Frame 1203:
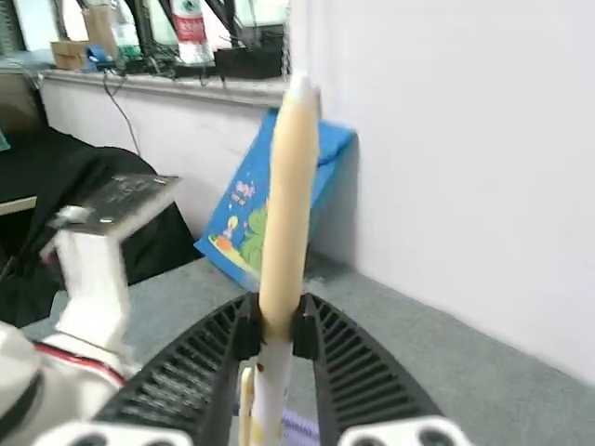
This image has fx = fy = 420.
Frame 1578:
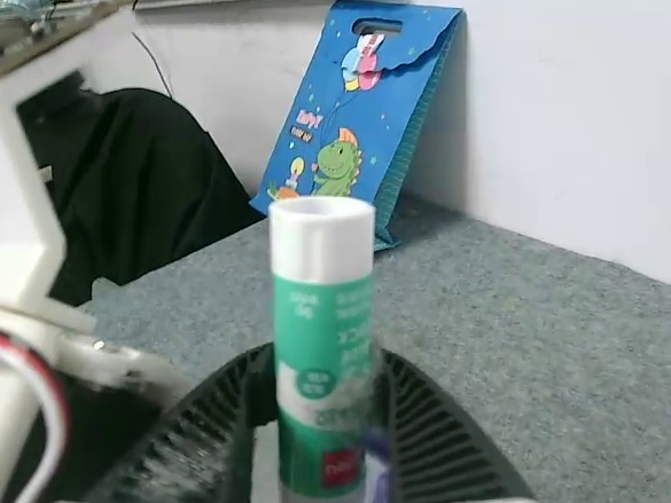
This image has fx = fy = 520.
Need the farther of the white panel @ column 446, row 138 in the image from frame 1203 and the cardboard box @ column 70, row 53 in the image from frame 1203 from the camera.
The cardboard box.
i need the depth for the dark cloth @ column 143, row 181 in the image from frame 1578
Approx. 76.3 cm.
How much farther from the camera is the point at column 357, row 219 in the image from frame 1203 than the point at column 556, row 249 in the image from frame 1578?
13.2 cm.
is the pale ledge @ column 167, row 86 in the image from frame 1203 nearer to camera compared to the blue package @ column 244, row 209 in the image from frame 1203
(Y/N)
N.
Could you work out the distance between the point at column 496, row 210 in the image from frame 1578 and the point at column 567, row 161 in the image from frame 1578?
Approx. 10.1 cm.
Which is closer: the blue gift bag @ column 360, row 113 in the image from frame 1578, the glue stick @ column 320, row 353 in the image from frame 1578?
The glue stick.
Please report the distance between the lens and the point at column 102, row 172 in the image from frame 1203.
Approx. 81.7 cm.
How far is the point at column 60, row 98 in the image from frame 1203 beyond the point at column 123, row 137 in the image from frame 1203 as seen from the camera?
Approx. 28.8 cm.
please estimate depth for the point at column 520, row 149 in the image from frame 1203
Approx. 42.9 cm.
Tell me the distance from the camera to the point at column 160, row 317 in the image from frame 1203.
Approx. 56.0 cm.
